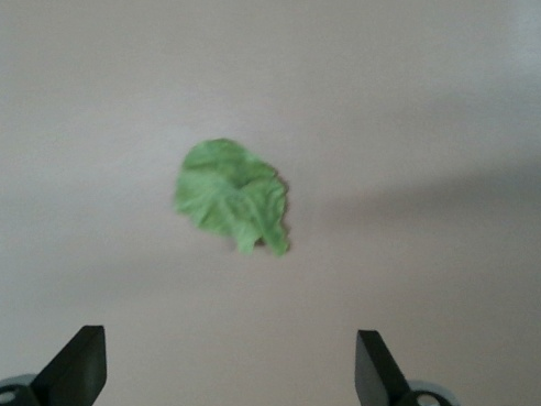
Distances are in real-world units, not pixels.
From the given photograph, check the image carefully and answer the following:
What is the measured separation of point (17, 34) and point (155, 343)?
1.140ft

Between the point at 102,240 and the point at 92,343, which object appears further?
the point at 102,240

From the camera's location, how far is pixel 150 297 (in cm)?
44.3

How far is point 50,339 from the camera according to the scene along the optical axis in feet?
1.54

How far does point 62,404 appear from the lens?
0.12 m

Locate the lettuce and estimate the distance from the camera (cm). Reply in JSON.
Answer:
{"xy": [232, 196], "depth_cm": 39.4}

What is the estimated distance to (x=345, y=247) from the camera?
40.5 centimetres

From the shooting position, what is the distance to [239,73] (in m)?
0.39

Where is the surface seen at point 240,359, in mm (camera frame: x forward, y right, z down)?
(441, -31, 160)

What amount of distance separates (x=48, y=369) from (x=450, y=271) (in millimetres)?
359

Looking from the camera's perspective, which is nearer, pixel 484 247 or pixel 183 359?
pixel 484 247

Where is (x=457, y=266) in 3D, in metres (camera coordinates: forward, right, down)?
(0.394, 0.171, 0.058)

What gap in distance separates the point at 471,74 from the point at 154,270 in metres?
0.35

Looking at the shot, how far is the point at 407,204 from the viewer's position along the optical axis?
39.1 cm

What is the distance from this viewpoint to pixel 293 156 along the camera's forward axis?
39.8cm

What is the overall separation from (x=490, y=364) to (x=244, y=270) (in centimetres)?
24.7

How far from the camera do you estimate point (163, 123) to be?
0.41m

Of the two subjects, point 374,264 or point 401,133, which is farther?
point 374,264
